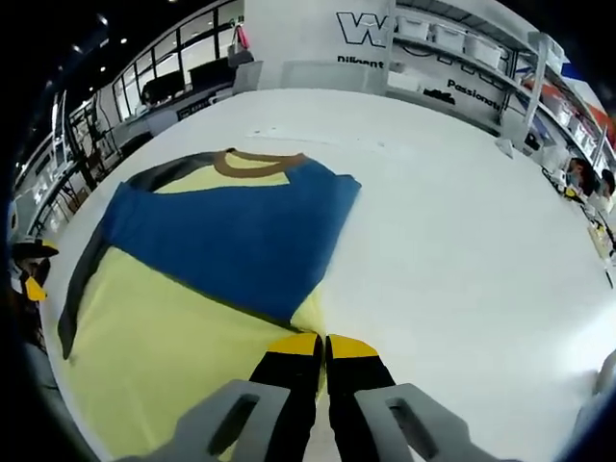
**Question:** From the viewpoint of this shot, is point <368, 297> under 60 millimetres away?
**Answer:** No.

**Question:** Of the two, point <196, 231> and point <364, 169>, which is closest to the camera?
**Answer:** I'd say point <196, 231>.

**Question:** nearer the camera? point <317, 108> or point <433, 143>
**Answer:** Point <433, 143>, I think.

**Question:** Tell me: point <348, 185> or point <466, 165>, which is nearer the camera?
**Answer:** Should be point <348, 185>.

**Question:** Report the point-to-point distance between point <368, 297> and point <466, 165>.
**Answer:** 377 millimetres or so.

